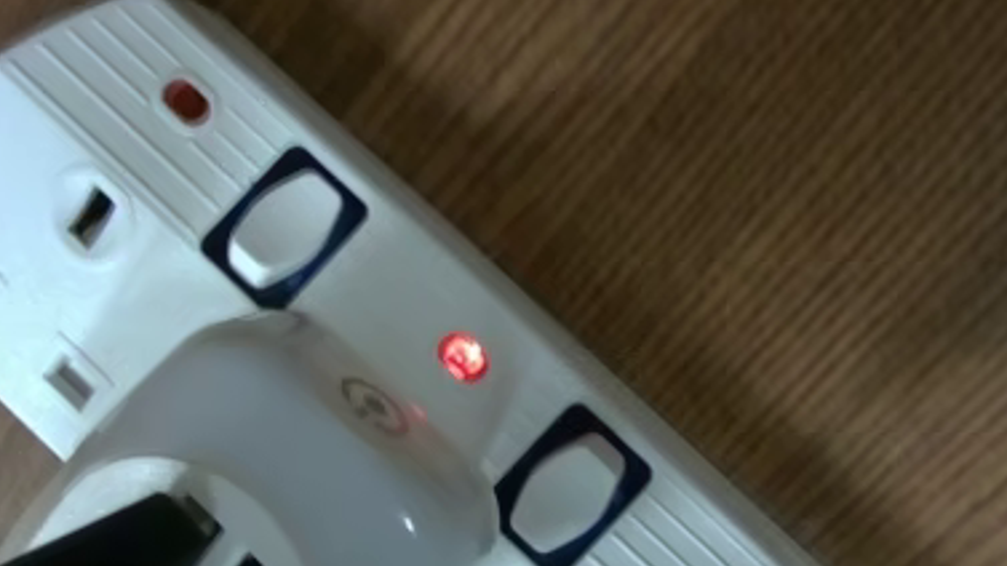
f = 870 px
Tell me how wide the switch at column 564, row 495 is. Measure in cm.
1.1 centimetres
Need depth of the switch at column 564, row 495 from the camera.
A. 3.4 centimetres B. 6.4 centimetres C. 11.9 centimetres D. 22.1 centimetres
C
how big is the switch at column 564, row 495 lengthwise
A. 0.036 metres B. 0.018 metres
B
